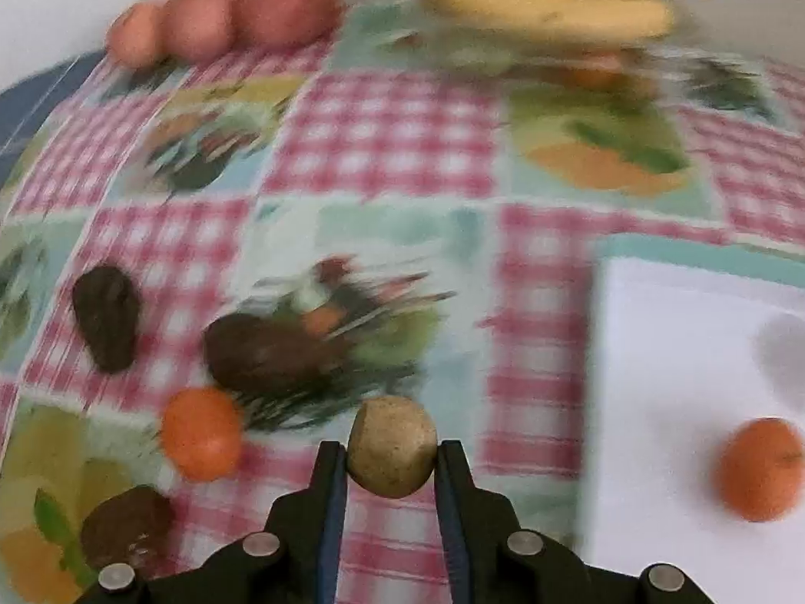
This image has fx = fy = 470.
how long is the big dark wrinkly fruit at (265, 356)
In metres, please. 0.052 m
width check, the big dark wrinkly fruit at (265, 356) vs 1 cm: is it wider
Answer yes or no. yes
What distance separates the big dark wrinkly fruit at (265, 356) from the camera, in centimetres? 17.0 cm
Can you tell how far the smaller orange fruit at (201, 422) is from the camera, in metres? 0.153 m
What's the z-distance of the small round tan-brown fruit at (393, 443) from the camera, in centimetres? 11.2 cm
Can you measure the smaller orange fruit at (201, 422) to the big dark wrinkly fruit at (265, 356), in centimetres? 3.4 cm
